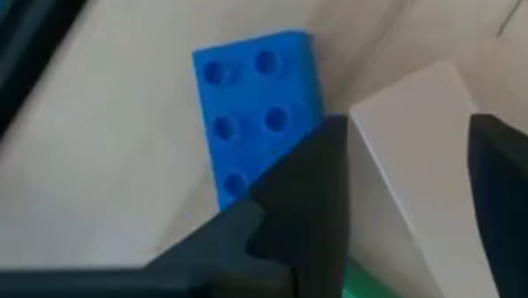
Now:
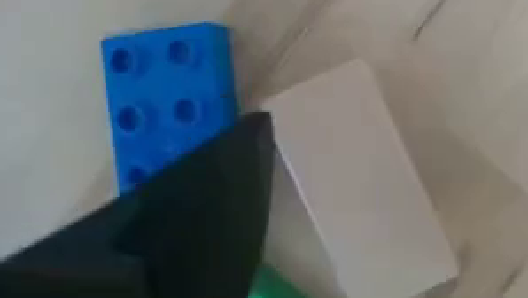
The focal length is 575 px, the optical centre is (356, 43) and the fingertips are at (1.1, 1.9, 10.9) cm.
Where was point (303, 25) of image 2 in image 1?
[386, 28]
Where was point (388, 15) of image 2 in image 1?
[470, 13]
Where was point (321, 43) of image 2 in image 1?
[405, 44]
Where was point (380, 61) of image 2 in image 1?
[465, 60]
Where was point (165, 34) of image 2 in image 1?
[253, 44]
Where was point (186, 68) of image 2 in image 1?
[274, 77]
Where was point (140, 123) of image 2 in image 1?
[235, 132]
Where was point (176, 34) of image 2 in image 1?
[263, 44]
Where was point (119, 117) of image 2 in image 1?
[214, 128]
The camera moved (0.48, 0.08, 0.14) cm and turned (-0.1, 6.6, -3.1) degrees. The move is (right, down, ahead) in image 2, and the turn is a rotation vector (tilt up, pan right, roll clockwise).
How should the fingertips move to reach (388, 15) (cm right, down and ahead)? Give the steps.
Match in image 1: (470, 13)
Lens distortion: small
Without the rotation = (470, 13) rotated by (0.1, -6.6, 3.1) degrees = (404, 17)
Shift in x = 404 − 388 = 16 px
Pixels from centre = 404 − 356 = 48 px
Depth = (focal length × move right − pixels from centre × move ahead) / shift = (575 × 0.48 − 48 × 0.14) / 16 = (276 − 6.72) / 16 = 269.28 / 16 = 16.8 cm
Right of the camera = (x − centre x) × depth / focal length = (388 − 356) × 16.8 / 575 = 0.9 cm
Down from the camera = (y − centre y) × depth / focal length = (15 − 43) × 16.8 / 575 = -0.8 cm
Offset = (right, down, depth) − fingertips = (0.9, -0.8, 16.8) − (1.1, 1.9, 10.9) = (-0.2, -2.7, 5.9) cm
Between the fingers? no
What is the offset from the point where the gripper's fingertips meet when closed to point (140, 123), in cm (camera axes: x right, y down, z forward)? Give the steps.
Match in image 1: (235, 132)
Lens distortion: small
Without the rotation = (235, 132) rotated by (0.1, -6.6, 3.1) degrees = (159, 125)
Shift in x = 159 − 140 = 19 px
Pixels from centre = 159 − 356 = -197 px
Depth = (focal length × move right − pixels from centre × move ahead) / shift = (575 × 0.48 − (-197) × 0.14) / 19 = (276 − (-27.58)) / 19 = 303.58 / 19 = 16.0 cm
Right of the camera = (x − centre x) × depth / focal length = (140 − 356) × 16.0 / 575 = -6.0 cm
Down from the camera = (y − centre y) × depth / focal length = (123 − 43) × 16.0 / 575 = 2.2 cm
Offset = (right, down, depth) − fingertips = (-6.0, 2.2, 16.0) − (1.1, 1.9, 10.9) = (-7.1, 0.3, 5.1) cm
Between the fingers? no
